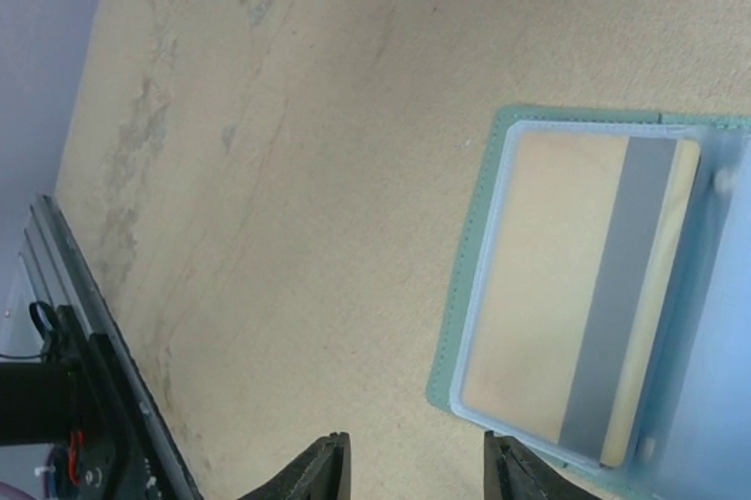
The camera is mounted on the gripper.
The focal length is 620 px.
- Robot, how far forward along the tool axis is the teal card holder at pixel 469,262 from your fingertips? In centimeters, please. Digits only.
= 8.6
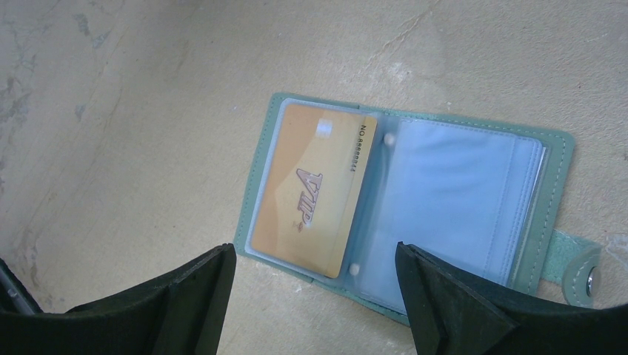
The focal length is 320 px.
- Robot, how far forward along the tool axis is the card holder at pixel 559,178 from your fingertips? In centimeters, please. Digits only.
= 1.7
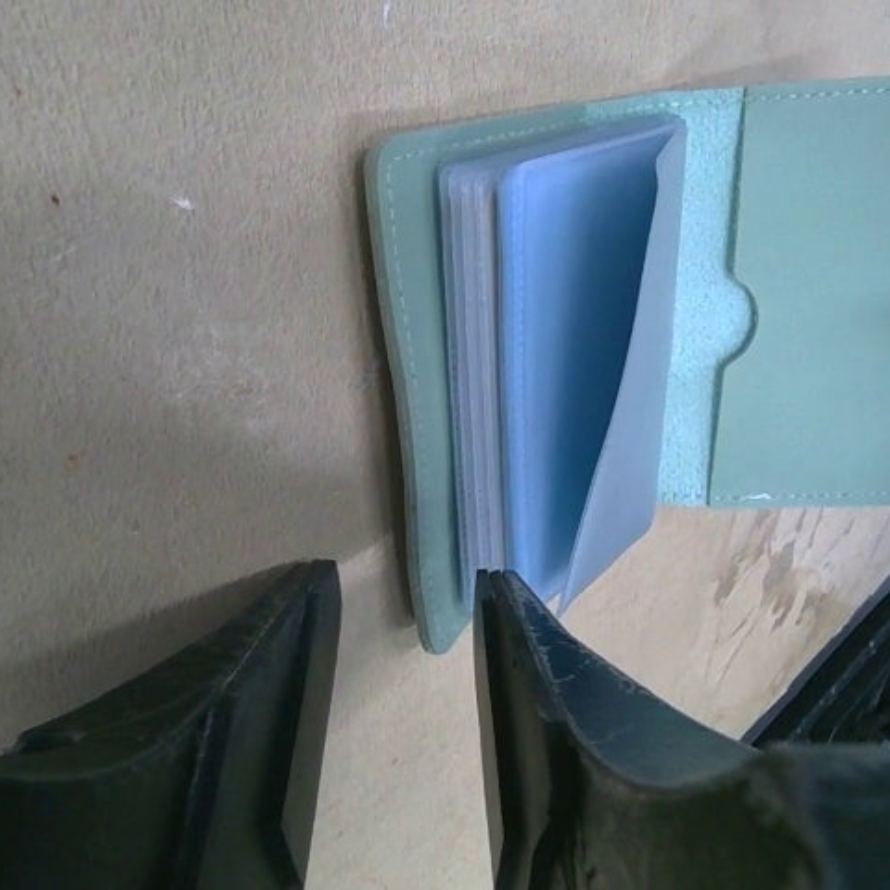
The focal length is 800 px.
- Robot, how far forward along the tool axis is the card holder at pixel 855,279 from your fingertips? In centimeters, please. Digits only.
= 7.2
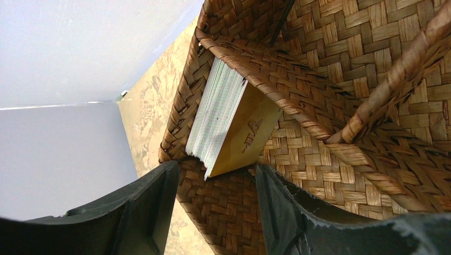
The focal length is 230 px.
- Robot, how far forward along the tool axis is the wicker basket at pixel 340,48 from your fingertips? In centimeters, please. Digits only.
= 5.6
